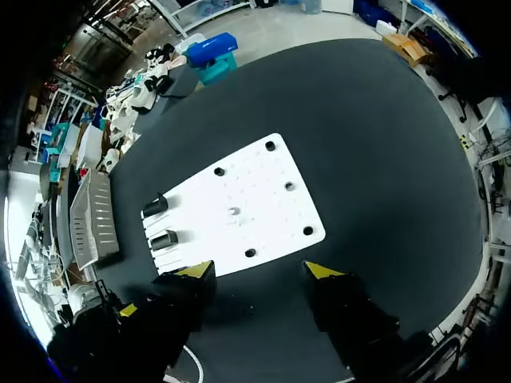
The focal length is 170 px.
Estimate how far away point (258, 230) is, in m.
0.22
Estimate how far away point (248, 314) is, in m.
0.22
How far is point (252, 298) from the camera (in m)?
0.22
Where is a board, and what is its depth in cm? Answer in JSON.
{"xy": [263, 192], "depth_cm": 22.2}
